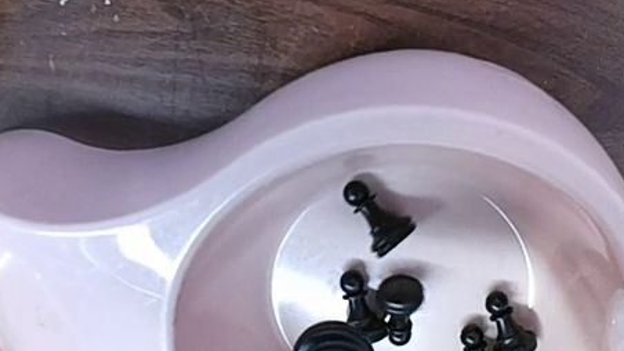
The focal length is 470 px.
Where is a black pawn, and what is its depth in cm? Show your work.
Location: (390, 228)
Endpoints: (345, 188), (400, 242)
Span in the image = √((400 - 345)² + (242 - 188)²) = 77 px
Physical span ≈ 2.4 cm
Distance from the camera = focal length · physical span / span in the image = 470 · 2.4 / 77 = 14.6 cm
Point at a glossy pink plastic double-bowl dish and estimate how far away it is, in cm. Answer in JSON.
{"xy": [104, 308], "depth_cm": 11.2}
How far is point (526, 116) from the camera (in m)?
0.096
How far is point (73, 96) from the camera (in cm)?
16.0
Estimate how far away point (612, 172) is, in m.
0.096
